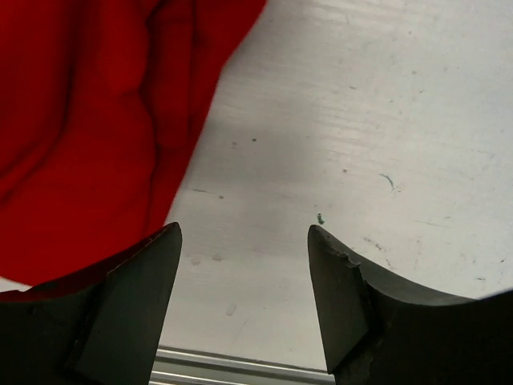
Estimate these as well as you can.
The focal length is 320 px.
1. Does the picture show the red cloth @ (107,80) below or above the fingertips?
above
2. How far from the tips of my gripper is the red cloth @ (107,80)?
3.7 inches
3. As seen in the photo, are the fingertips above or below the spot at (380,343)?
above
